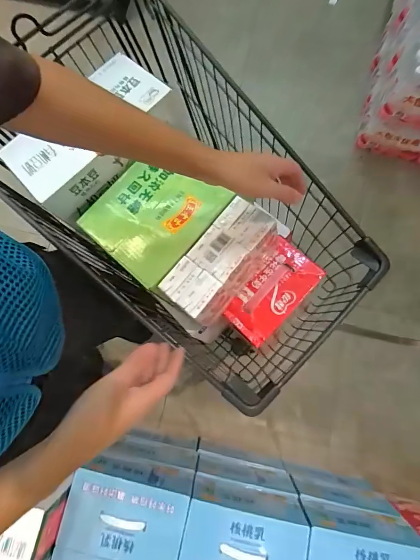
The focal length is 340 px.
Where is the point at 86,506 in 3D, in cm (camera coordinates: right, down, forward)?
(-29.0, 52.6, 90.3)

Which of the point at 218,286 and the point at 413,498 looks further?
the point at 413,498

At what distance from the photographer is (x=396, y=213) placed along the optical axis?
1245mm

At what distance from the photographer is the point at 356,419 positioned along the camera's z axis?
1252mm

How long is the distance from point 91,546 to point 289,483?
53.9 centimetres

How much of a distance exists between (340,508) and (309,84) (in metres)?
1.404

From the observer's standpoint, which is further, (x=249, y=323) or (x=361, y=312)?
(x=361, y=312)

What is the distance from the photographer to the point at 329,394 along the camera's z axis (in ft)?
4.303

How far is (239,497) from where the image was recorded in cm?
94.6

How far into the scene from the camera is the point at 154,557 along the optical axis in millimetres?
884

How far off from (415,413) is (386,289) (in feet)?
1.430

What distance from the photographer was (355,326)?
4.483ft

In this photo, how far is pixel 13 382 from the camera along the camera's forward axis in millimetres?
396

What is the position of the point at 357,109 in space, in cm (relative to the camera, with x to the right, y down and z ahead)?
(58.2, -67.7, 125.4)

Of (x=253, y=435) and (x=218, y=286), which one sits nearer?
(x=218, y=286)

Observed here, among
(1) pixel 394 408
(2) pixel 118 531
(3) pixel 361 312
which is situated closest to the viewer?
(2) pixel 118 531

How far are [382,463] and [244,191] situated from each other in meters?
1.163

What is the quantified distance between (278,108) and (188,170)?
1.184m

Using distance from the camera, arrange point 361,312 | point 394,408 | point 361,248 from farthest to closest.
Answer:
point 361,312, point 394,408, point 361,248

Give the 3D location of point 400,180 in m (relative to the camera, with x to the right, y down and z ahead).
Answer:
(0.886, -0.473, 1.514)

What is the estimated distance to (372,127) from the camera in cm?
123.5

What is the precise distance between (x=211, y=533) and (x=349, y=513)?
0.368m

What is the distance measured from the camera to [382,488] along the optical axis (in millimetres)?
1245
